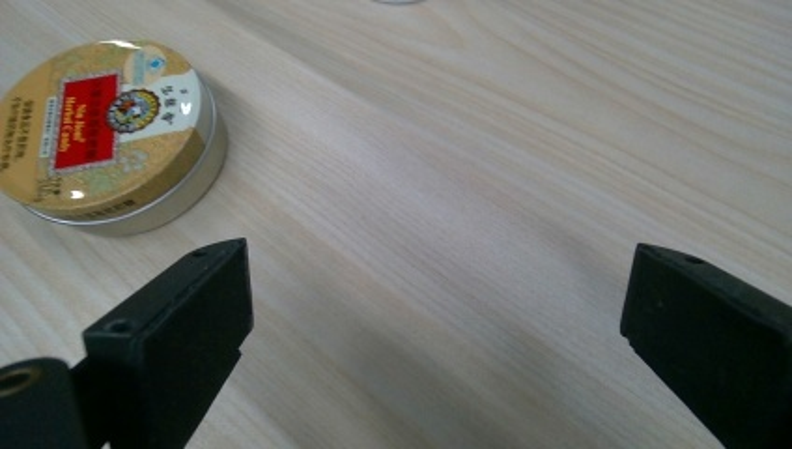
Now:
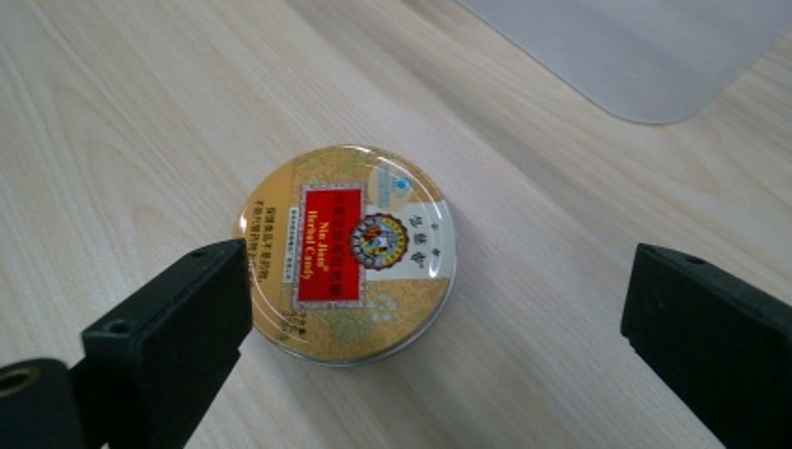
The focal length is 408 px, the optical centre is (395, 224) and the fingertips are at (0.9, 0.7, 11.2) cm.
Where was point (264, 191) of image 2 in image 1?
[22, 89]
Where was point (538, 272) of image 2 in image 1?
[308, 131]
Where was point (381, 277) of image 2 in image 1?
[134, 138]
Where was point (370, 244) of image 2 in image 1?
[125, 114]
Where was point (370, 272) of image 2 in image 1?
[124, 135]
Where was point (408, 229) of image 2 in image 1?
[159, 97]
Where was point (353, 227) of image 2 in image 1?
[109, 104]
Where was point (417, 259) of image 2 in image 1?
[167, 118]
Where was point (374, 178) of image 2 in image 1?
[130, 63]
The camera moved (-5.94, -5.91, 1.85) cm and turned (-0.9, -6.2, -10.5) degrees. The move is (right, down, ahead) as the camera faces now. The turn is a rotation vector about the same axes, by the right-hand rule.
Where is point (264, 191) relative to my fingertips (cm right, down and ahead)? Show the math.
Same point in image 1: (22, 89)
Lens distortion: small
With the camera's turn undone = (22, 89) rotated by (0.9, 6.2, 10.5) degrees = (122, 36)
Parallax in y = 36 - 191 = -155 px
Pixels from centre = 36 - 224 = -188 px
Depth = (focal length * move down - pixels from centre * move ahead) / parallax = (408 * (-5.91) - (-188) * 1.85) / (-155) = (-2411.28 - (-347.8)) / (-155) = -2063.48 / (-155) = 13.3 cm
Right of the camera = (x - centre x) * depth / focal length = (264 - 395) * 13.3 / 408 = -4.3 cm
Down from the camera = (y - centre y) * depth / focal length = (191 - 224) * 13.3 / 408 = -1.1 cm
Offset = (right, down, depth) - fingertips = (-4.3, -1.1, 13.3) - (0.9, 0.7, 11.2) = (-5.2, -1.8, 2.1) cm
Between the fingers? no
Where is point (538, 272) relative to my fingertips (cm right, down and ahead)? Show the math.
Same point in image 1: (308, 131)
Lens distortion: small
With the camera's turn undone = (308, 131) rotated by (0.9, 6.2, 10.5) degrees = (371, 116)
Parallax in x = 371 - 538 = -167 px
Pixels from centre = 371 - 395 = -24 px
Depth = (focal length * move right - pixels from centre * move ahead) / parallax = (408 * (-5.94) - (-24) * 1.85) / (-167) = (-2423.52 - (-44.4)) / (-167) = -2379.12 / (-167) = 14.2 cm
Right of the camera = (x - centre x) * depth / focal length = (538 - 395) * 14.2 / 408 = 5.0 cm
Down from the camera = (y - centre y) * depth / focal length = (272 - 224) * 14.2 / 408 = 1.7 cm
Offset = (right, down, depth) - fingertips = (5.0, 1.7, 14.2) - (0.9, 0.7, 11.2) = (4.1, 1.0, 3.0) cm
Between the fingers? no
